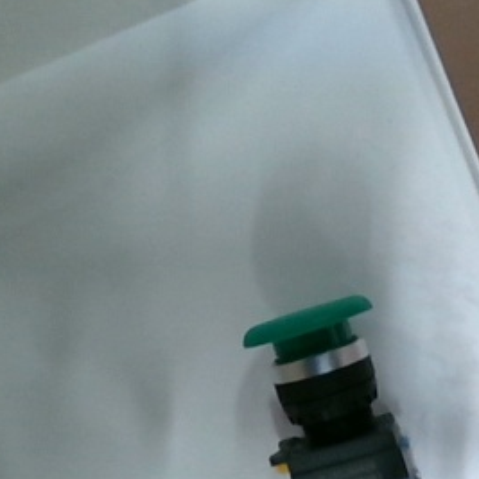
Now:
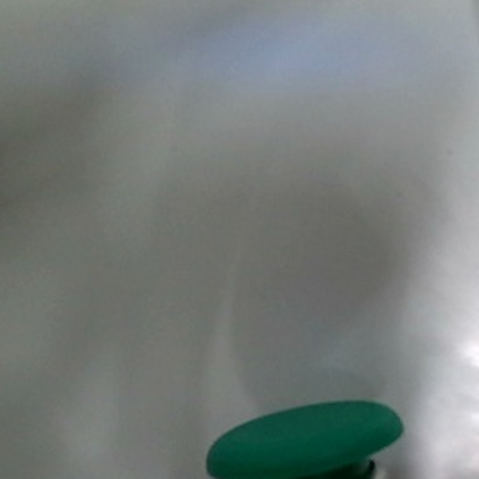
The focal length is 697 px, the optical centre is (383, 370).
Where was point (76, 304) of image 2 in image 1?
[145, 256]
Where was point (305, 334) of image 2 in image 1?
[304, 259]
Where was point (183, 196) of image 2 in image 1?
[211, 173]
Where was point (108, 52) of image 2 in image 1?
[151, 82]
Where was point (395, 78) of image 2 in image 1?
[347, 74]
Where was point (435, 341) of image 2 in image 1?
[395, 254]
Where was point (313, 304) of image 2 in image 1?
[307, 237]
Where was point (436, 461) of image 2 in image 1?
[405, 340]
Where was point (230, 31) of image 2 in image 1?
[231, 57]
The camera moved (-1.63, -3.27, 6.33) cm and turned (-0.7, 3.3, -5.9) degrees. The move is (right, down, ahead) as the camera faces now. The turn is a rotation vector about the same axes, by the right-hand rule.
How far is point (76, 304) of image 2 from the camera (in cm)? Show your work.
Same point in image 1: (145, 256)
Lens distortion: small
Corrected for the turn = (145, 256) rotated by (0.7, -3.3, 5.9) degrees = (113, 218)
Disparity in y = 218 - 304 = -86 px
Pixels from centre = 218 - 370 = -152 px
Depth = (focal length * move down - pixels from centre * move ahead) / disparity = (697 * (-3.27) - (-152) * 6.33) / (-86) = (-2279.19 - (-962.16)) / (-86) = -1317.03 / (-86) = 15.3 cm
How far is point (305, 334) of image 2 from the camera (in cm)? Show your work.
Same point in image 1: (304, 259)
Lens distortion: small
Corrected for the turn = (304, 259) rotated by (0.7, -3.3, 5.9) degrees = (275, 240)
Disparity in y = 240 - 334 = -94 px
Pixels from centre = 240 - 370 = -130 px
Depth = (focal length * move down - pixels from centre * move ahead) / disparity = (697 * (-3.27) - (-130) * 6.33) / (-94) = (-2279.19 - (-822.9)) / (-94) = -1456.29 / (-94) = 15.5 cm
